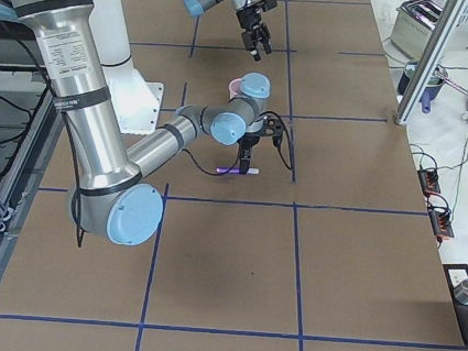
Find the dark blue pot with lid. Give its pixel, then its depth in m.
(433, 91), 1.648 m
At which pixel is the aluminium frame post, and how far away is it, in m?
(437, 56), 1.204 m
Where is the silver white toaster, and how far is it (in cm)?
(416, 19), 176.5 cm
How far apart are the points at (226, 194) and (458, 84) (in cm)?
117.2
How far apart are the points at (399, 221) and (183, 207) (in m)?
0.645
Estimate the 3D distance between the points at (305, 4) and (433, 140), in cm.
88.8
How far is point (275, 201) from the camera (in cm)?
125.0
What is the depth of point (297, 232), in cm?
118.2
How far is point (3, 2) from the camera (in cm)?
63.8
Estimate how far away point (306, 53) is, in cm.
169.9
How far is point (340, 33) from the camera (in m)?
1.785
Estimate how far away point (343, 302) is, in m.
1.061
